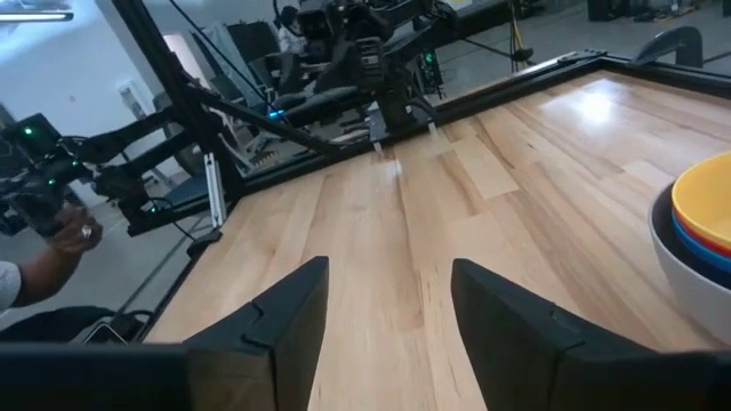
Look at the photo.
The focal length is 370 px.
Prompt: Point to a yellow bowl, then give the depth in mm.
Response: (707,199), 226 mm

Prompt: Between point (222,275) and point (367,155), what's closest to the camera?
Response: point (222,275)

